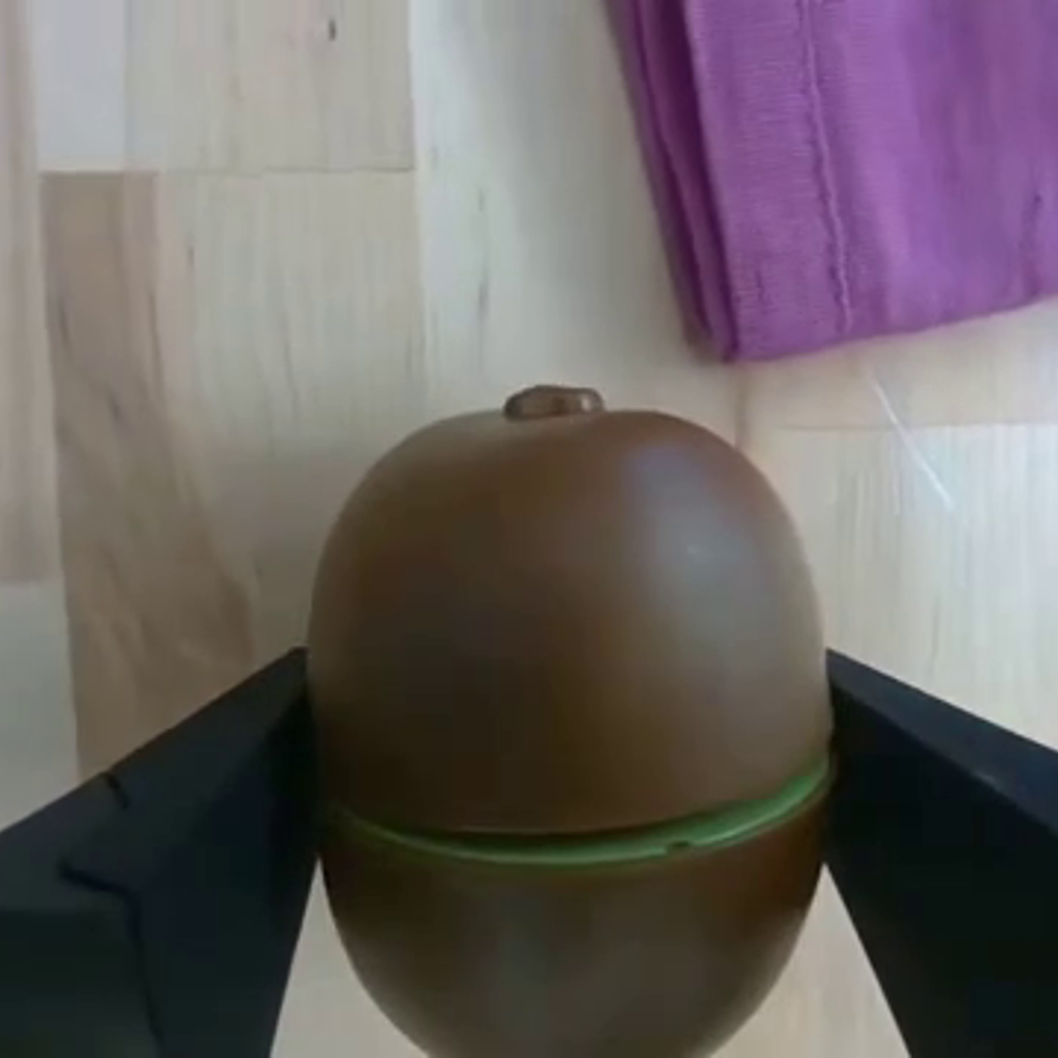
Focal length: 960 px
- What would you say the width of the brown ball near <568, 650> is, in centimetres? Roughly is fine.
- 5 centimetres wide.
